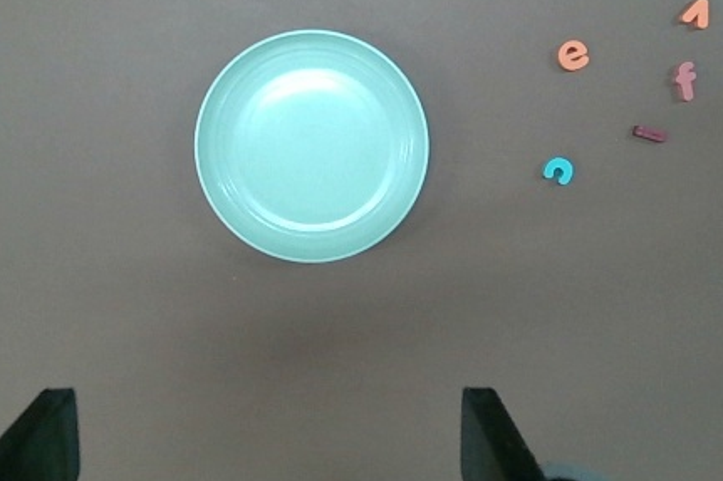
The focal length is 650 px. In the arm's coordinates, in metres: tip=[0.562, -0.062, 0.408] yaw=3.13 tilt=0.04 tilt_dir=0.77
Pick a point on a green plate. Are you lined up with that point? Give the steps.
Green plate: at (312, 141)
Where the gripper would land: (314, 173)
Gap right in the picture ~ -0.001 m
Gap up in the picture ~ 0.028 m
Picture right, in the arm's axes = (cos(yaw), sin(yaw)) = (cos(3.13), sin(3.13)) = (-1.000, 0.012)
Picture up, in the arm's axes = (-sin(yaw), cos(yaw)) = (-0.012, -1.000)
Move = gap right * picture right + gap up * picture up = -0.001 * (-1.000, 0.012) + 0.028 * (-0.012, -1.000) = (0.001, -0.028) m
Target = tip + move = (0.562, -0.062) + (0.001, -0.028) = (0.563, -0.090) m
Length of the move = sqrt(0.001**2 + (-0.028)**2) = 0.028 m
Lined up (within 0.02 m)? 0.028 >= 0.02, so no
